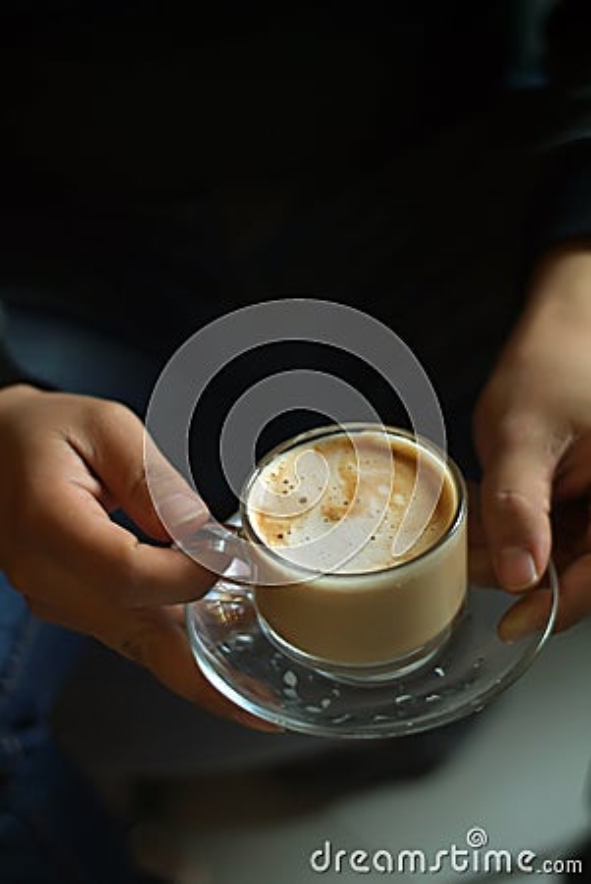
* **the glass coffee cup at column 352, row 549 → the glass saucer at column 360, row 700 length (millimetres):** 63
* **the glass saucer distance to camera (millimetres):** 840
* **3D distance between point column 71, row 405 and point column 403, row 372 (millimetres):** 148
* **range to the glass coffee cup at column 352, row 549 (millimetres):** 816
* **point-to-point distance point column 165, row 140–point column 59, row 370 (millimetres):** 115
